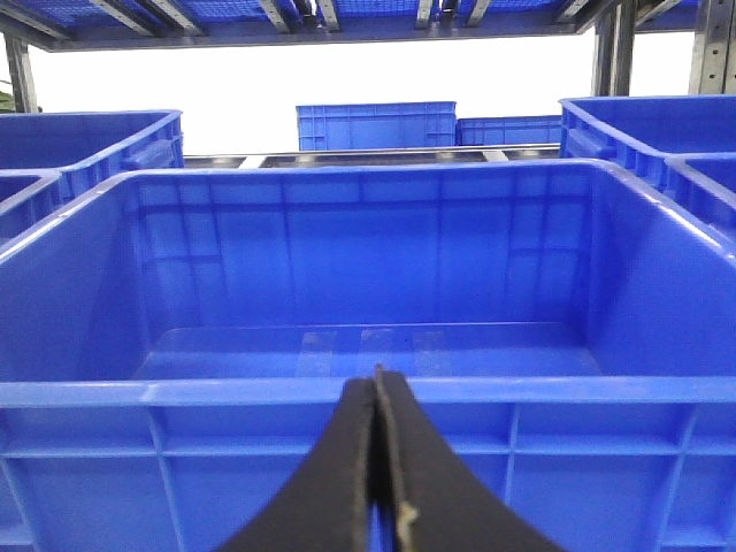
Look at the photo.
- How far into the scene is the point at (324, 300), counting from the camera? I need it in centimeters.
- 54.5 cm
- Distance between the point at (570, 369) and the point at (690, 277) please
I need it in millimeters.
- 168 mm
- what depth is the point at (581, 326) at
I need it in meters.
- 0.523 m
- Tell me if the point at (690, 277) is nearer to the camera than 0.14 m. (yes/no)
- no
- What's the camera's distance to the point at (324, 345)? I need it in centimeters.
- 53.1 cm
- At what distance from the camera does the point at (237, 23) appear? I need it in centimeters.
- 203.8 cm
